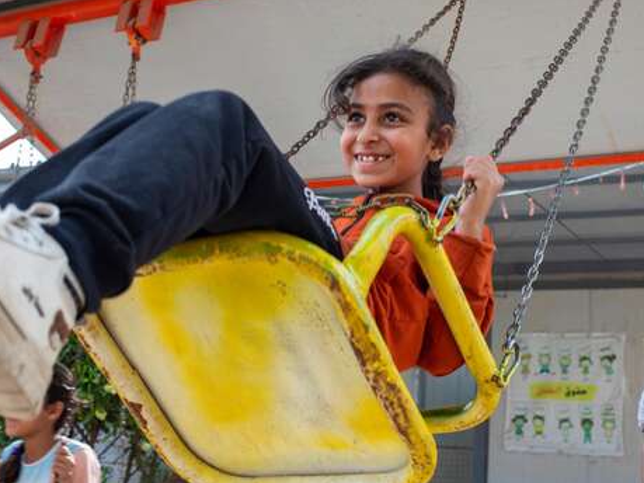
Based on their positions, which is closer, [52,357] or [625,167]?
[52,357]

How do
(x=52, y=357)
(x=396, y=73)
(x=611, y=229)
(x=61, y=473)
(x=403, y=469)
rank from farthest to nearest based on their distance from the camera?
(x=611, y=229) → (x=61, y=473) → (x=396, y=73) → (x=403, y=469) → (x=52, y=357)

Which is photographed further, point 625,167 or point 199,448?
point 625,167

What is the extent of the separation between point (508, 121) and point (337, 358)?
2239 millimetres

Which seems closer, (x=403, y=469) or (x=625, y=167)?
(x=403, y=469)

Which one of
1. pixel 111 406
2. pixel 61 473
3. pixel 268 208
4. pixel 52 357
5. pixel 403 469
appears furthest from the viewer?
pixel 111 406

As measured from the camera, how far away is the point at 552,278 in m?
10.7

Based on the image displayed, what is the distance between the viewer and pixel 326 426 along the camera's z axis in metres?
1.61

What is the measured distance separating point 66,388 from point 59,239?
207cm

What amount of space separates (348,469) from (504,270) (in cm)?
927

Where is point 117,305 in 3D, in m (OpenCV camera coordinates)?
(-0.32, 0.10, 1.57)

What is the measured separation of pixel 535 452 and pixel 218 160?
9.14 m

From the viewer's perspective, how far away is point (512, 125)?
6.39ft

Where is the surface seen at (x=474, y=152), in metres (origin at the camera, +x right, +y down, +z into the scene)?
(0.57, -0.33, 3.70)

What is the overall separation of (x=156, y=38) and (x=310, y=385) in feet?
5.94

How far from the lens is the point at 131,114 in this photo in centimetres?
129

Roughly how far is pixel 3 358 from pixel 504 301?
9.81 m

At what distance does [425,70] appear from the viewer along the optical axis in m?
2.23

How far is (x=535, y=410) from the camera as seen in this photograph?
9.84 metres

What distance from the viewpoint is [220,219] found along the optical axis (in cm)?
137

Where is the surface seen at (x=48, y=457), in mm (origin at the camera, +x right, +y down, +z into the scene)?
(-779, 614, 2874)

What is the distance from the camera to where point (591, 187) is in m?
7.94

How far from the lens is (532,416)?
985 cm
